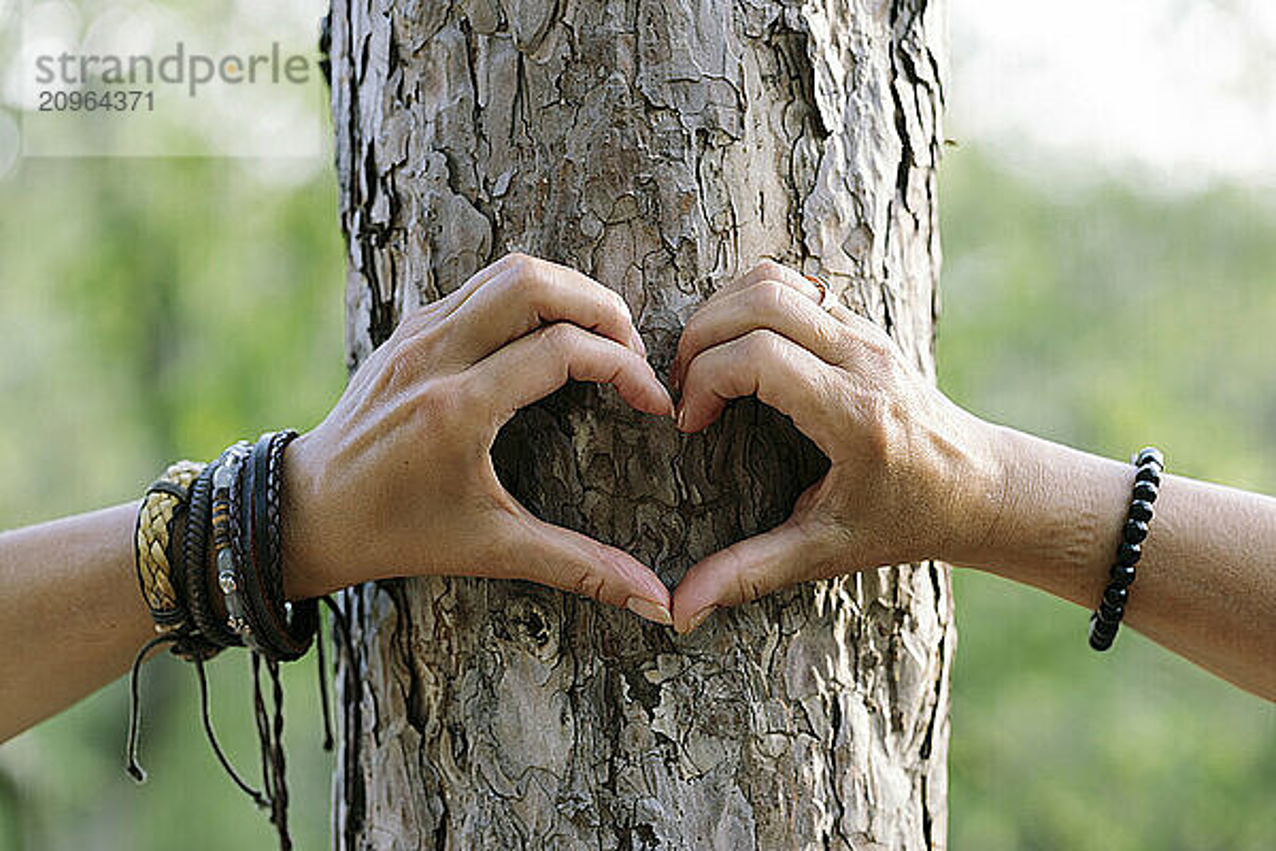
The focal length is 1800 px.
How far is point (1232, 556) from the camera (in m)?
0.54
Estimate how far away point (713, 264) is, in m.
0.54
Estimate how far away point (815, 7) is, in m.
0.55
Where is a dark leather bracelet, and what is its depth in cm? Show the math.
Position in the image: (264, 562)
Edges: (258, 441), (279, 660)
Span in the image = sqrt((279 - 258)**2 + (660 - 441)**2) = 220 px
Real span ~ 6.5 cm
Distance from the camera = focal length * real span / span in the image = 1800 * 6.5 / 220 = 53.2 cm
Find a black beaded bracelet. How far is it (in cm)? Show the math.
Position in the image: (1128, 547)
Edges: (1100, 649), (1155, 449)
Span in the image = sqrt((1155 - 1100)**2 + (649 - 449)**2) = 207 px
Real span ~ 6.2 cm
Distance from the camera = focal length * real span / span in the image = 1800 * 6.2 / 207 = 53.9 cm
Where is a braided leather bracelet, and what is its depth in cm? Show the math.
Position in the image: (160, 541)
Edges: (156, 628), (173, 464)
Span in the image = sqrt((173 - 156)**2 + (628 - 464)**2) = 165 px
Real span ~ 5.0 cm
Distance from the camera = focal length * real span / span in the image = 1800 * 5.0 / 165 = 54.5 cm
